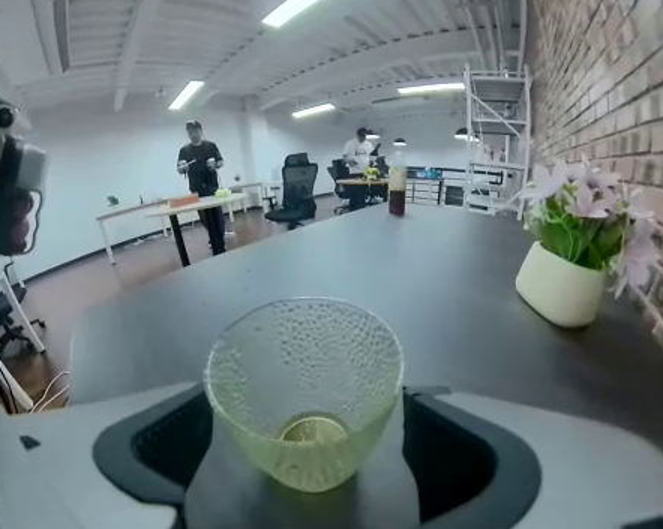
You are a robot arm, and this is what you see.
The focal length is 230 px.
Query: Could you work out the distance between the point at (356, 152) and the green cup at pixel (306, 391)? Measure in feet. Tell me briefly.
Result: Around 12.7 feet, point to point.
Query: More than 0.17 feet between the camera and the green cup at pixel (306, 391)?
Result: Yes.
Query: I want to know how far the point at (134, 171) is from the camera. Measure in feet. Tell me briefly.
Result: The depth is 10.4 feet.
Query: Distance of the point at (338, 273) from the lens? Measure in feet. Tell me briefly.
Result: I'd estimate 1.2 feet.
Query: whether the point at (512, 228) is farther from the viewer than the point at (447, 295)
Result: Yes.
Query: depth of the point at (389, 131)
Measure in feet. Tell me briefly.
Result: It's 17.6 feet away.
